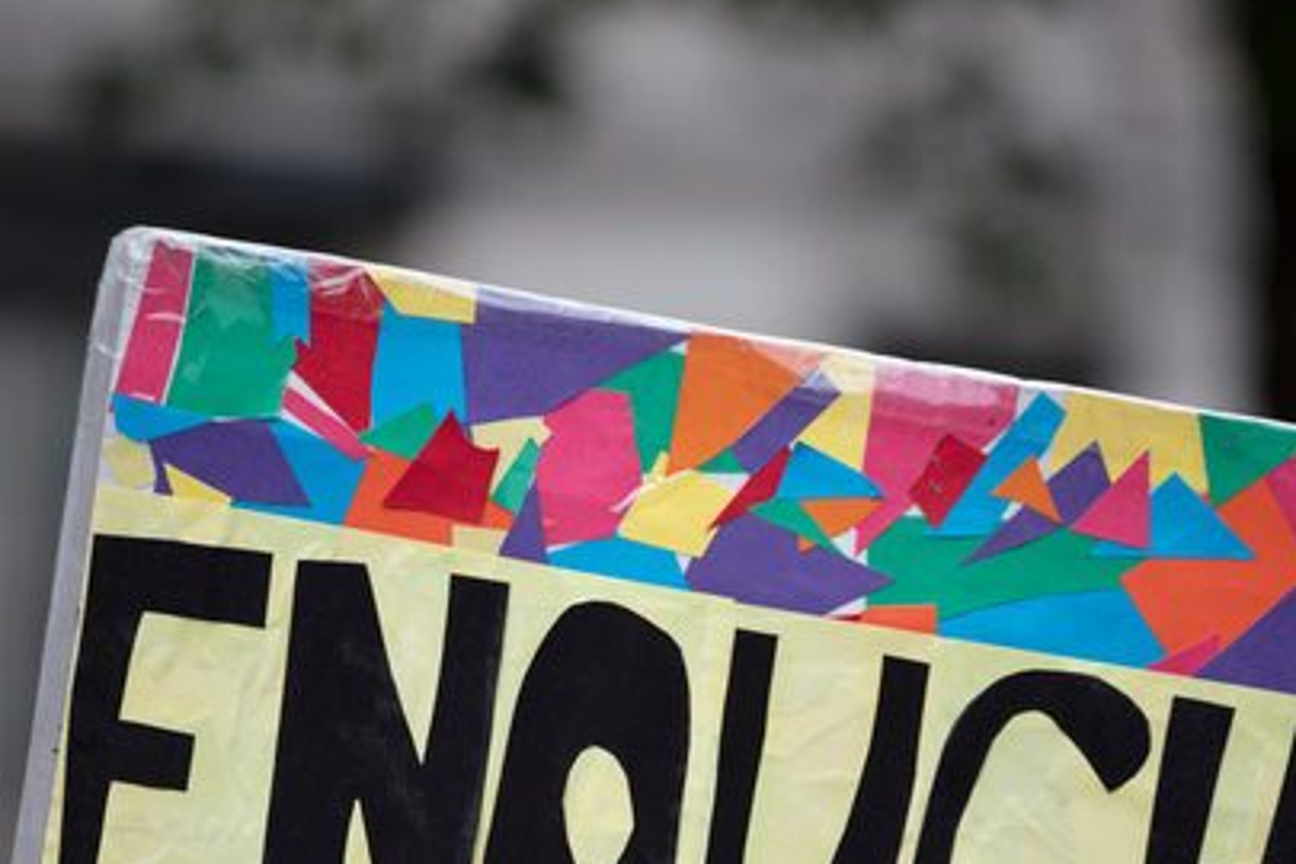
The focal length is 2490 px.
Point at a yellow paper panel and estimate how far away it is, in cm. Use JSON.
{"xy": [785, 833], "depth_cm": 107.6}
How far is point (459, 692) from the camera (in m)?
1.070
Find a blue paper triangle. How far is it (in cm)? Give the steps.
Location: (1064, 628)
Edge pixels: (942, 622), (1156, 638)
Size in pixels = √((1156 − 942)² + (638 − 622)²) = 215 px
Real size ≈ 9.3 cm
Distance = focal length × real size / size in pixels = 2490 × 9.3 / 215 = 107.7 cm
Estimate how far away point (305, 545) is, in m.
1.070
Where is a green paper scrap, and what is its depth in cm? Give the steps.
Location: (984, 577)
Edge pixels: (872, 568), (1124, 568)
Size in pixels = 1124 − 872 = 252 px
Real size ≈ 10.9 cm
Distance = focal length × real size / size in pixels = 2490 × 10.9 / 252 = 107.7 cm
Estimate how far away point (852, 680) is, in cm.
107.2
